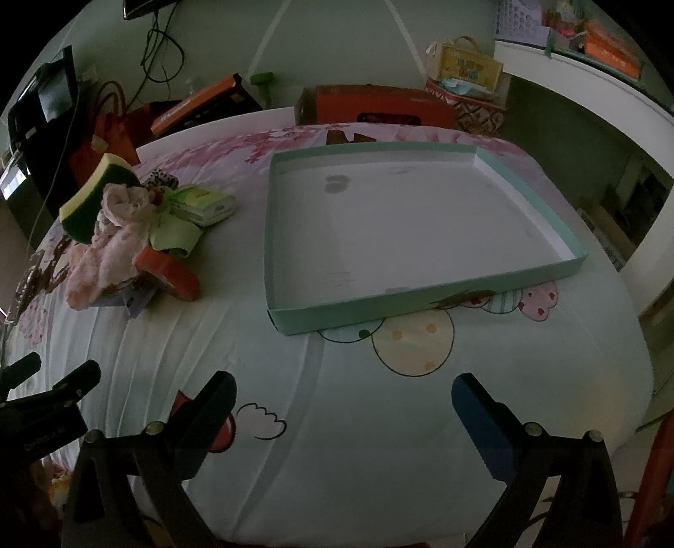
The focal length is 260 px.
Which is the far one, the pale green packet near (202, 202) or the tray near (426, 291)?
the pale green packet

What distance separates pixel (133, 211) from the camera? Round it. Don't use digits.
sixteen centimetres

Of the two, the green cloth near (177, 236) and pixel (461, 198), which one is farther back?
pixel (461, 198)

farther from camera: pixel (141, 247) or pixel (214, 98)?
pixel (214, 98)

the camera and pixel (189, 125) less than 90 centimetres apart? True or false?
true

